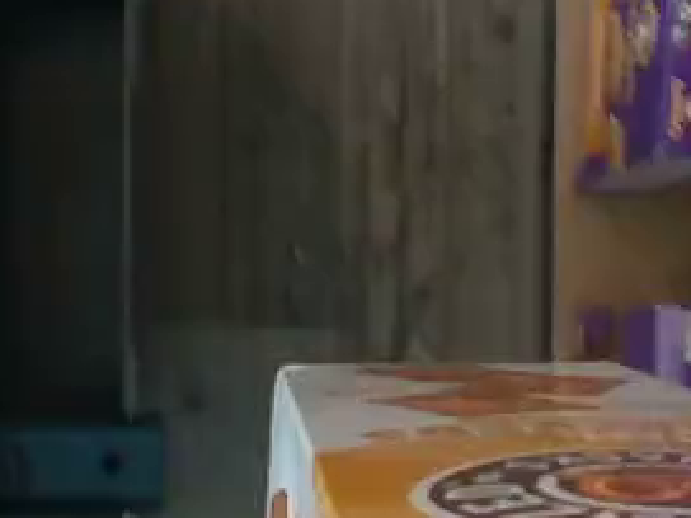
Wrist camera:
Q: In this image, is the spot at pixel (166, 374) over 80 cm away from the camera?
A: Yes
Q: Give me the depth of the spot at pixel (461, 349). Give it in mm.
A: 1044 mm
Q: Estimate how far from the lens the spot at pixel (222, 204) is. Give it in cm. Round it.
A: 104 cm
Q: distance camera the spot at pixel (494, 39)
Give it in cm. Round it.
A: 106 cm
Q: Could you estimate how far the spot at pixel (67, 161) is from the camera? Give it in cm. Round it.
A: 71 cm
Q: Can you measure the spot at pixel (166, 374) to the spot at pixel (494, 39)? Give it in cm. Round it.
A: 32 cm
